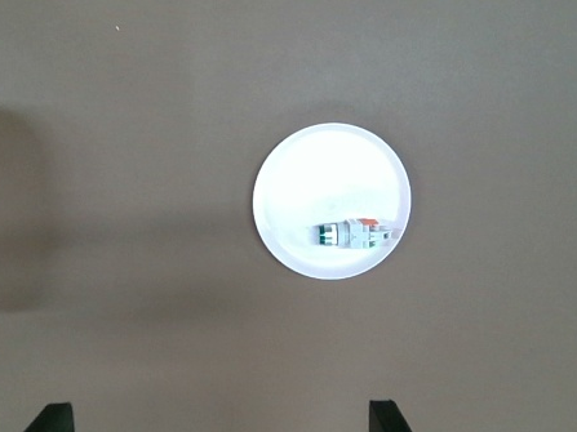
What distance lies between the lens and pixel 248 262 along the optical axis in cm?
61.6

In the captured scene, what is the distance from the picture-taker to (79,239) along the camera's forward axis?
23.77 inches

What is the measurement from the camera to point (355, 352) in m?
0.637

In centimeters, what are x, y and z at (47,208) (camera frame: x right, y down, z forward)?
(-29.8, -1.0, 59.7)

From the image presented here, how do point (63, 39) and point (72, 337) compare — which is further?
point (72, 337)

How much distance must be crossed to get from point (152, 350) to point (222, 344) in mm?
90

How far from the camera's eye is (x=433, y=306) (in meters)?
0.632

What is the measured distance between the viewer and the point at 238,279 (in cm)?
61.9

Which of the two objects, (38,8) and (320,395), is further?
(320,395)

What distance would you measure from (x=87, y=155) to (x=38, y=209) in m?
0.093

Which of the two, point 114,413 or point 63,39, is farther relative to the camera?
point 114,413

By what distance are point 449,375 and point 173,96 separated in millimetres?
490

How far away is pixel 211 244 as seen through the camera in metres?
0.611

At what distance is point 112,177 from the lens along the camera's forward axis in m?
0.595

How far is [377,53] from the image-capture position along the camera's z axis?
58.5 centimetres

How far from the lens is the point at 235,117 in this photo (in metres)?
0.590

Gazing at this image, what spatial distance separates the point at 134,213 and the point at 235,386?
257 millimetres

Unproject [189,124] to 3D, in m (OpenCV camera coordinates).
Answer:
(-0.118, -0.108, 0.589)

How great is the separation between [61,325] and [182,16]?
1.349 feet

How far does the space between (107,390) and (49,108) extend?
1.195 ft

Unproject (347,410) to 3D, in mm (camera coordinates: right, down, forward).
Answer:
(77, 254, 649)
